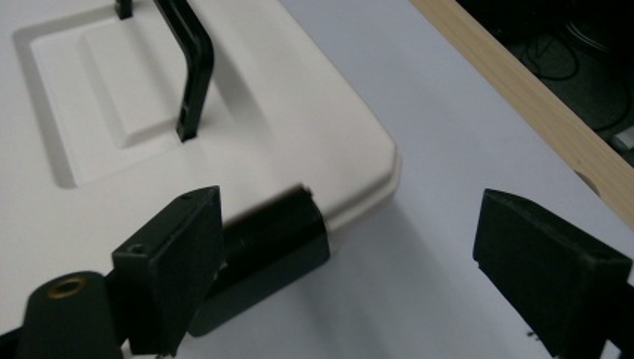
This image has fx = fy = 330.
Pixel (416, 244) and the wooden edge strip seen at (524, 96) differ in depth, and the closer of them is pixel (416, 244).
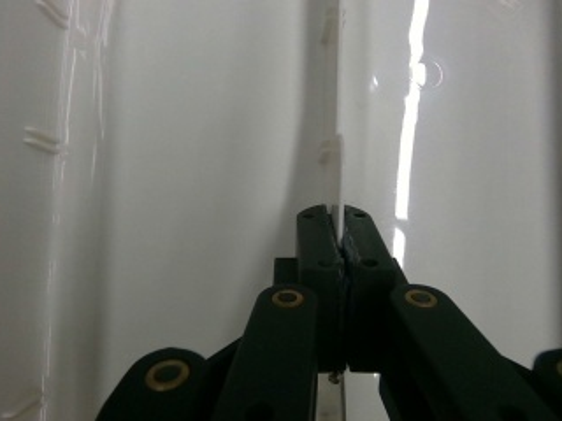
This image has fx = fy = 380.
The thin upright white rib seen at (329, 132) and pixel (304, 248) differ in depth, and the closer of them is pixel (304, 248).
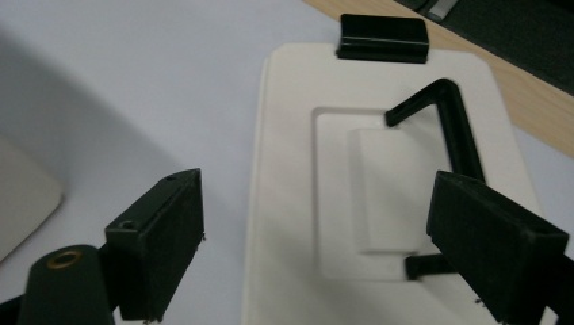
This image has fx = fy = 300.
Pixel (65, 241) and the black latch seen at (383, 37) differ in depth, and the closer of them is pixel (65, 241).
